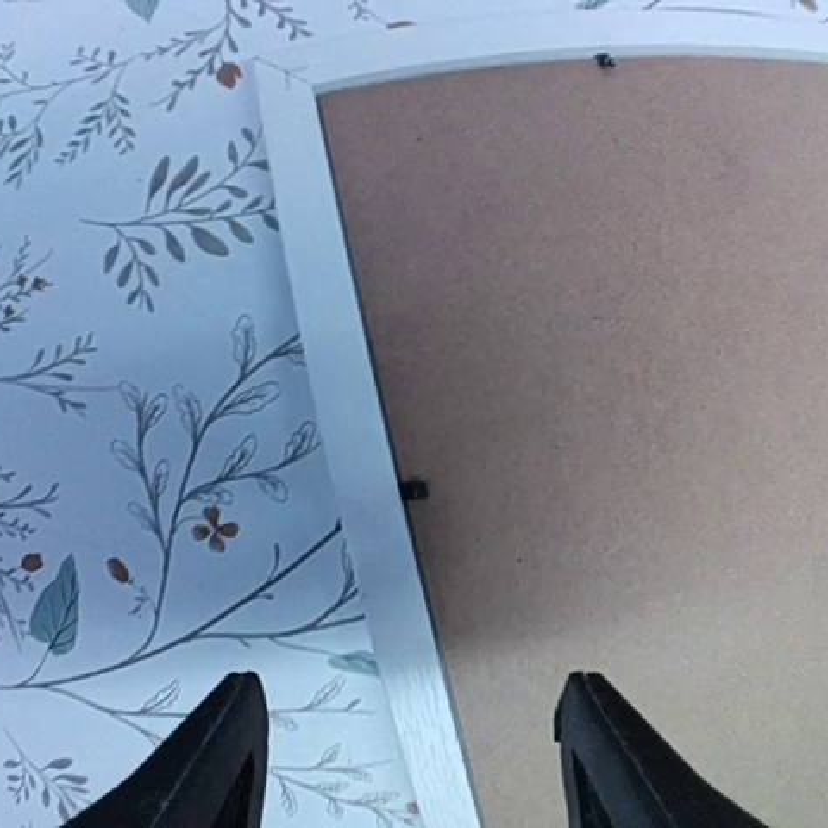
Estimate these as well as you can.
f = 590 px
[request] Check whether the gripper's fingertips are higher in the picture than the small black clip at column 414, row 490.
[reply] no
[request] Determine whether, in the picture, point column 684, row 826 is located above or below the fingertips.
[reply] below
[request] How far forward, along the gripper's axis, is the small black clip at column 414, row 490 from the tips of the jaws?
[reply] 60 mm
